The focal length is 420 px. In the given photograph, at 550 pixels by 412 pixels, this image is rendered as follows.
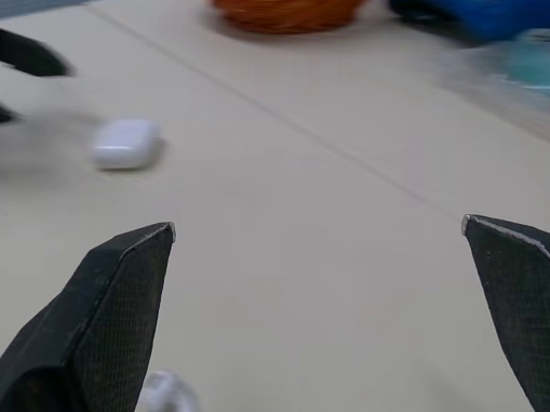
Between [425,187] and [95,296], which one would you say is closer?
[95,296]

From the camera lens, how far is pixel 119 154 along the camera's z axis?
1.017 ft

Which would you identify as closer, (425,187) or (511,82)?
(425,187)

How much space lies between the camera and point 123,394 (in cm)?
7.3

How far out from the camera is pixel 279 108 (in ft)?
1.244

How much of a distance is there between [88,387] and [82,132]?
1.081 feet

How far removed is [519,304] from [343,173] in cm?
22.7

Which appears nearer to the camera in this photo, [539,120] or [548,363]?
[548,363]

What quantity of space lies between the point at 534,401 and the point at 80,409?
7.6 centimetres

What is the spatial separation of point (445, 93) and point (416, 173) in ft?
0.457

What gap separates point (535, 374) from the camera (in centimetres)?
7.3

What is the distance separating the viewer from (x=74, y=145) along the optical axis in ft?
1.097

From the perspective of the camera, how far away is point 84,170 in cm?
31.0

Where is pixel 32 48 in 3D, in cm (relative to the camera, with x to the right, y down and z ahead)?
(-19.3, -12.6, 33.2)

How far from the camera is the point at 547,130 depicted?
33.4cm

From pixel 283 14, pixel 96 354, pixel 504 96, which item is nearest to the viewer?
pixel 96 354

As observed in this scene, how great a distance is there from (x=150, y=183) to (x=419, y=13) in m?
0.437

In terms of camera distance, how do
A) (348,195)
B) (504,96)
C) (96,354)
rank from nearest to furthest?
1. (96,354)
2. (348,195)
3. (504,96)

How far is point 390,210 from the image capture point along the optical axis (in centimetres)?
26.9

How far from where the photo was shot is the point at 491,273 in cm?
9.0

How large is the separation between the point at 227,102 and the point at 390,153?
162 mm

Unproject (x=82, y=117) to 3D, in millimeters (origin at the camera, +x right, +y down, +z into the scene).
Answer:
(-169, -78, 368)

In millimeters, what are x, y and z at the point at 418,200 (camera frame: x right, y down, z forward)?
(96, -4, 276)
